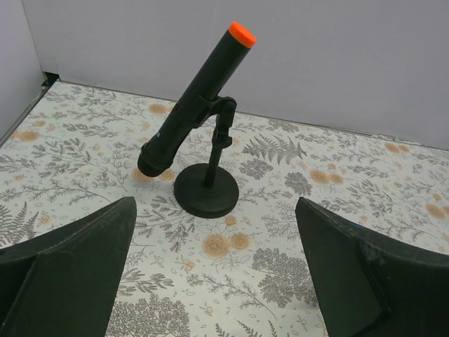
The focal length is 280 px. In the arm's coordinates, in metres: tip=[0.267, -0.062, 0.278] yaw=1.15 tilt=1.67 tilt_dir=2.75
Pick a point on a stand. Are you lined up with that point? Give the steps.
Stand: pixel (206, 189)
Going straight down, the gripper lands at: (168, 336)
Gap right in the image ≈ 0.032 m
Gap up in the image ≈ 0.220 m
Image right, in the arm's axes = (cos(yaw), sin(yaw)) = (cos(1.15), sin(1.15)) = (0.408, 0.913)
Image up, in the arm's axes = (-sin(yaw), cos(yaw)) = (-0.913, 0.408)
Move = gap right × image right + gap up × image up = 0.032 × (0.408, 0.913) + 0.220 × (-0.913, 0.408) = (-0.188, 0.119) m
New position = tip + move = (0.267, -0.062) + (-0.188, 0.119) = (0.079, 0.057) m
Length of the move = √((-0.188)² + 0.119²) = 0.222 m
Lined up (within 0.02 m)? 0.222 ≥ 0.02, so no
